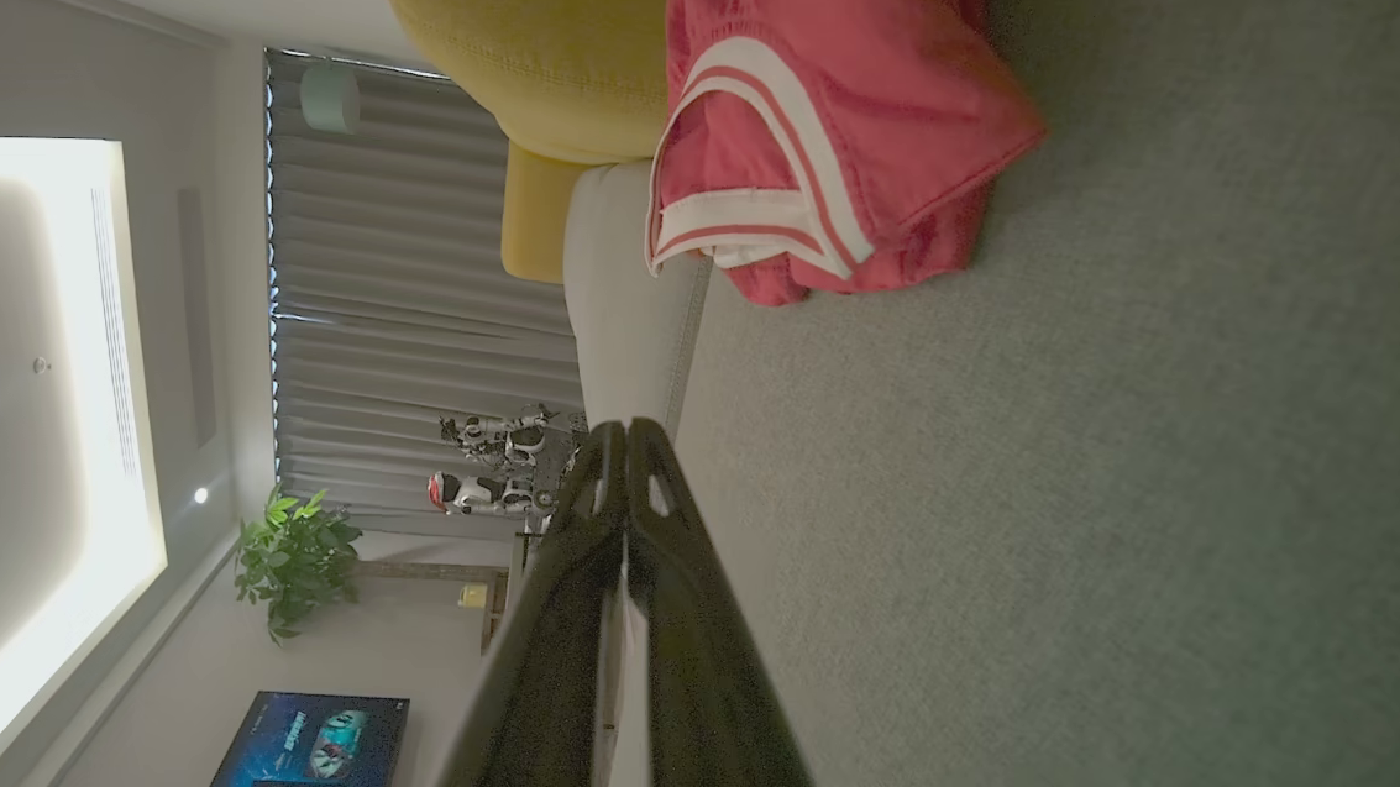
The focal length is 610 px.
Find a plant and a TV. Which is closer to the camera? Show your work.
Plant: at (298, 554), depth ~ 342.8 cm
TV: at (314, 739), depth ~ 269.4 cm
Depths: 269.4 < 342.8
Closer to the camera: TV
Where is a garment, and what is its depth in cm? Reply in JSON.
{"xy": [851, 117], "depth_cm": 15.9}
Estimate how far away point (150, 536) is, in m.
3.390
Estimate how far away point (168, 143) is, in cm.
307.2
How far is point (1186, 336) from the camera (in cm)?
11.6
